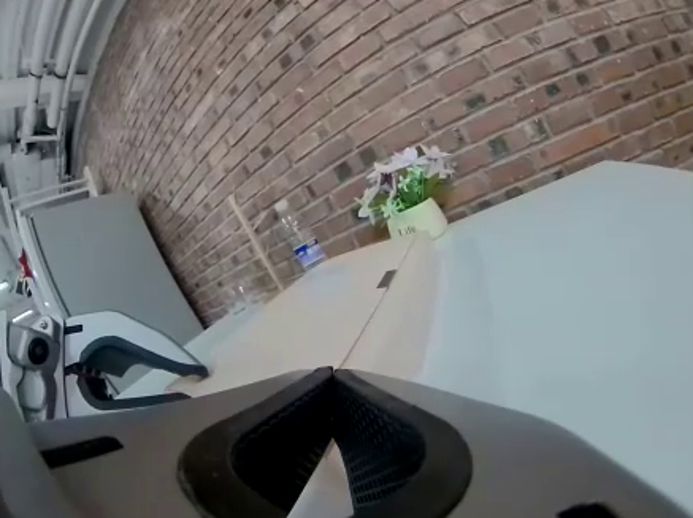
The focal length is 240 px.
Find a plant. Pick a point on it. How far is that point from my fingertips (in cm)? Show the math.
Where the fingertips would meet: at (317, 363), depth ≈ 10.7 cm
Plant: at (416, 173), depth ≈ 43.1 cm
Forward = object depth - fingertip depth = 43.1 - 10.7 = 32.4 cm
Right of the fingertips ≈ 16.7 cm
Down from the fingertips ≈ -20.2 cm
Total distance = √(forward² + right² + down²) = √(32.4² + 16.7² + (-20.2)²) = 41.7 cm
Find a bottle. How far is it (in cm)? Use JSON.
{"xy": [298, 236], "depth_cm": 55.0}
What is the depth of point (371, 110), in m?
0.522
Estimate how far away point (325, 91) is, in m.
0.545
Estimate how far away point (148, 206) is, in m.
1.060
